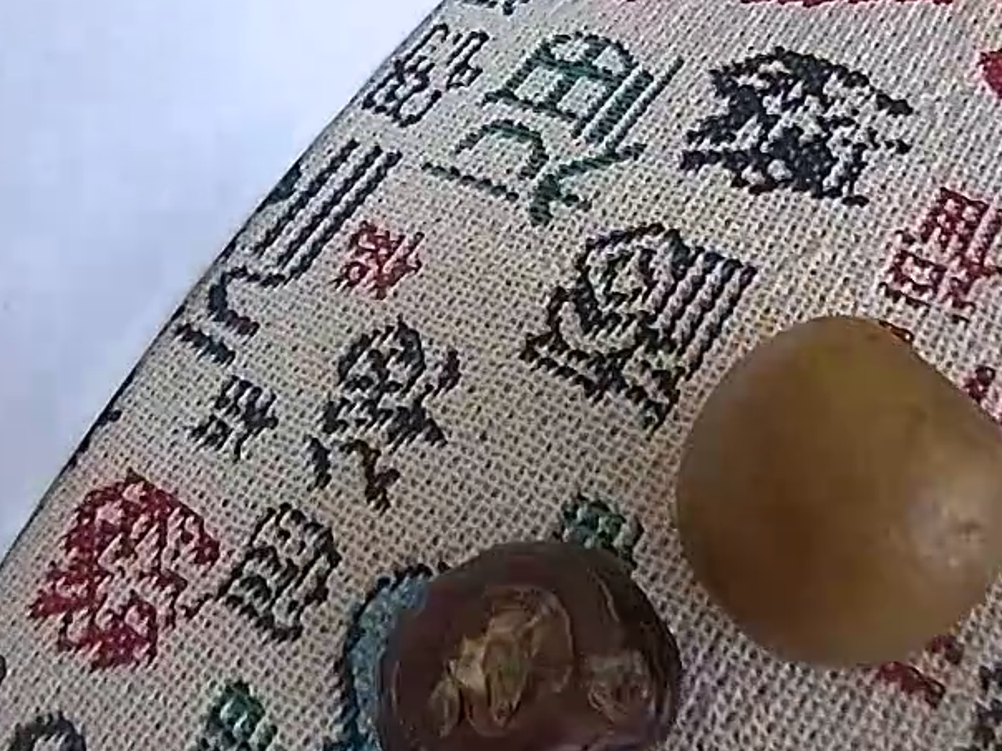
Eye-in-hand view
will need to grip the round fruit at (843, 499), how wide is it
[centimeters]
My estimate is 4.6 centimeters.
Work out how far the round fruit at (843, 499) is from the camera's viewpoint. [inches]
4.8 inches.
